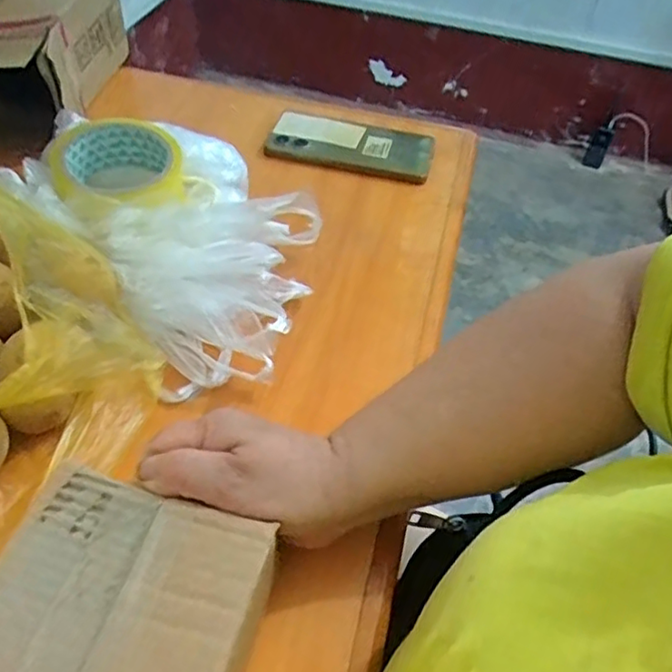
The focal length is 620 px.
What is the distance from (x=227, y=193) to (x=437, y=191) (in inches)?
7.85

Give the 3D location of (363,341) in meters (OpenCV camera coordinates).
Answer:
(0.021, 0.005, 0.481)

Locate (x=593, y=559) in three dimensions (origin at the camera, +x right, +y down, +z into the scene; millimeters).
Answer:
(93, 81, 224)

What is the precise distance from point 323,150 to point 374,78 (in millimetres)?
1939

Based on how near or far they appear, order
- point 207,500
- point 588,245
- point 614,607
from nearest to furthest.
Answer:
point 614,607, point 207,500, point 588,245

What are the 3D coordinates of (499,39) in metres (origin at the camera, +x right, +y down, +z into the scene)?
(0.559, -1.017, 2.131)

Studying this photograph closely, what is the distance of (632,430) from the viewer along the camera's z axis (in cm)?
33.2

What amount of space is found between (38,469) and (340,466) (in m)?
0.195

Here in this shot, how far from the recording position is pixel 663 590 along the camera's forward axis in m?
0.203

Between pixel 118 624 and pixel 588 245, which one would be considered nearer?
pixel 118 624

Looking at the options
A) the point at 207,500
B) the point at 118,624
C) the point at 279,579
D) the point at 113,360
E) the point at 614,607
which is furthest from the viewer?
the point at 113,360

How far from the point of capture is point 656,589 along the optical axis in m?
0.204

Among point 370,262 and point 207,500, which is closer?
point 207,500

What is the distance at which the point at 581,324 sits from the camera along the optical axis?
1.038ft

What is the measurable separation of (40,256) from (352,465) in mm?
241

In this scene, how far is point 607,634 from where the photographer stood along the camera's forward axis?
8.15 inches

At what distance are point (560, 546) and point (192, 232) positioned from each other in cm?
33.5

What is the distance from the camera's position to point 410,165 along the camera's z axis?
2.027ft

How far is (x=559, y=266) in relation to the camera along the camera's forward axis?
67.36 inches

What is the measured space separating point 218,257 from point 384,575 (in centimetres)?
25.0

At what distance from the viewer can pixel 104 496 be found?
0.974 ft

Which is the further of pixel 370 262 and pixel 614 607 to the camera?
pixel 370 262

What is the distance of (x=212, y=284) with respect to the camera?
0.446 meters
